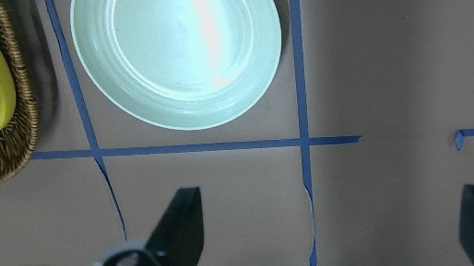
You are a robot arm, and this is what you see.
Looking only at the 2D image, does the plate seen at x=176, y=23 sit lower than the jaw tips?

No.

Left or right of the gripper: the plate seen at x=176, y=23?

Confirmed: left.

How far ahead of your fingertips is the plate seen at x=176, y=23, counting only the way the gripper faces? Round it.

27 centimeters more.

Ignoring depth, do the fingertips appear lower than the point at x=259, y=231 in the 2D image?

No.

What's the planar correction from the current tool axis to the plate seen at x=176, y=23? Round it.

Move 14 centimeters left and 5 centimeters up.

